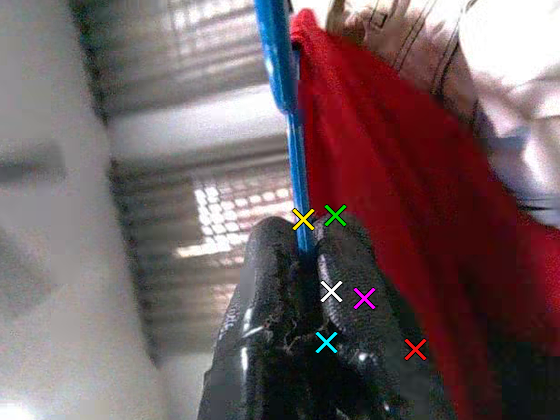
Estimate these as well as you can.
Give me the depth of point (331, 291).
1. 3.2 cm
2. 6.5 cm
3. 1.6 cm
2.
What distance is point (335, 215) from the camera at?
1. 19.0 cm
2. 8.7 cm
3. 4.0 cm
2.
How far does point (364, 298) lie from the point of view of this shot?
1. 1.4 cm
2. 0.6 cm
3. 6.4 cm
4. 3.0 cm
3.
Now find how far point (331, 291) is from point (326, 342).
0.9 cm.
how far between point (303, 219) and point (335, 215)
1.0 cm.
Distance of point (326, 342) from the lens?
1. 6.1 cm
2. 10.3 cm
1.
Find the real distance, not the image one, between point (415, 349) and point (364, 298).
1.2 cm.
